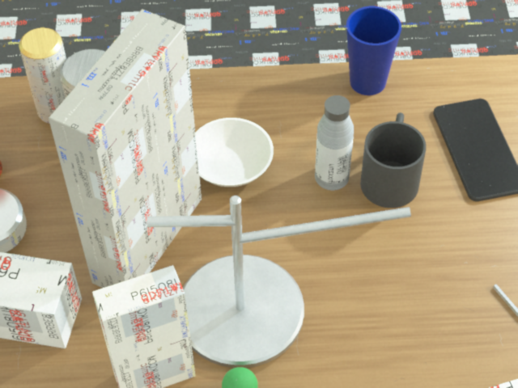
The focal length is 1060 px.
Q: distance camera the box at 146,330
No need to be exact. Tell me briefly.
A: The box at 146,330 appears at a camera distance of 1.1m.
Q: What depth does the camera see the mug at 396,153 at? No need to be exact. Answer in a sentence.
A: Seen from the camera, the mug at 396,153 lies at a depth of 1.4m.
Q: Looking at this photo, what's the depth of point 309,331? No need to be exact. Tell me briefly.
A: Measured from the camera, point 309,331 is 1.2m away.
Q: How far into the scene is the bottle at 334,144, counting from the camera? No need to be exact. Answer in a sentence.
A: The photo places the bottle at 334,144 at a depth of 1.3m.
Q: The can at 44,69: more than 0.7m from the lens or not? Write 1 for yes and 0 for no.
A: 1
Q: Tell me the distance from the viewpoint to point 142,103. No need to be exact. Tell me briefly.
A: The photo places point 142,103 at a depth of 1.1m.
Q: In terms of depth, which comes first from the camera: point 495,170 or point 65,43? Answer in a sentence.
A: Measured from the camera, the closer of point 495,170 and point 65,43 is point 495,170.
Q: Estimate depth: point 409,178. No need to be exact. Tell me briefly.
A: The scene depth at point 409,178 is 1.3m.
